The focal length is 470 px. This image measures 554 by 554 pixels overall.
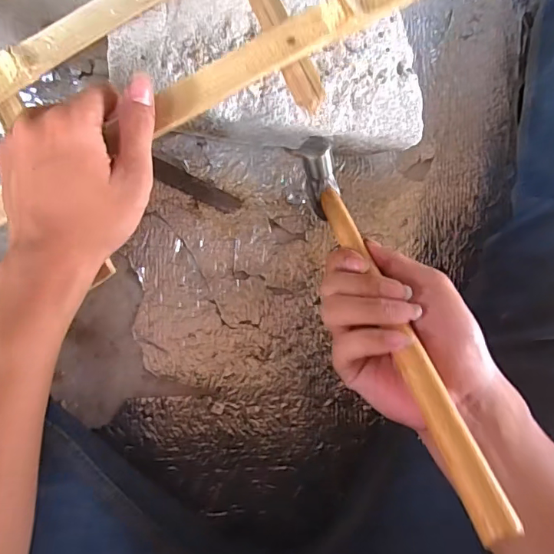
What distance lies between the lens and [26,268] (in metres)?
0.260

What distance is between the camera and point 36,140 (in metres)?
0.251

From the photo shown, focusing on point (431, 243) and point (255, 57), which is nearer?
point (255, 57)

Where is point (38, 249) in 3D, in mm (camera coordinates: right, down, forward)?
(-135, -15, 260)

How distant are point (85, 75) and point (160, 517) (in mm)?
355

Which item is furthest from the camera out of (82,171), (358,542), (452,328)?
(358,542)

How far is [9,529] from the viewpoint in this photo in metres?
0.253

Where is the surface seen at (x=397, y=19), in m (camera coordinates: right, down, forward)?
(0.086, -0.185, 0.337)

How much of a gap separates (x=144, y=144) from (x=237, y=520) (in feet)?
1.117

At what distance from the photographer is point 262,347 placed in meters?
0.425

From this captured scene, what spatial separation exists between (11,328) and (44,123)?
0.114 m

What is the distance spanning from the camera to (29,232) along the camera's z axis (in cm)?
26.0

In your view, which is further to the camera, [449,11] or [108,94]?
[449,11]

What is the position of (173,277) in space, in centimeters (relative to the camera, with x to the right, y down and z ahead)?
(-9.0, 0.0, 40.8)

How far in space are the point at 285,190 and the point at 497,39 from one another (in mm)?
250

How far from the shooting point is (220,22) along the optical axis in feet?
1.032

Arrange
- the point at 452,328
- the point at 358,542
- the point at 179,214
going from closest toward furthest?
1. the point at 452,328
2. the point at 358,542
3. the point at 179,214

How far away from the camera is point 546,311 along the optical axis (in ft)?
1.130

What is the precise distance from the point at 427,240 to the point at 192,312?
224mm

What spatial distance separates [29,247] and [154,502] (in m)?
0.220

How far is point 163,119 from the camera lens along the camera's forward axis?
11.31 inches

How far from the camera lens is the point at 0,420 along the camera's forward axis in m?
0.251

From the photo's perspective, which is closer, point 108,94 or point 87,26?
point 108,94
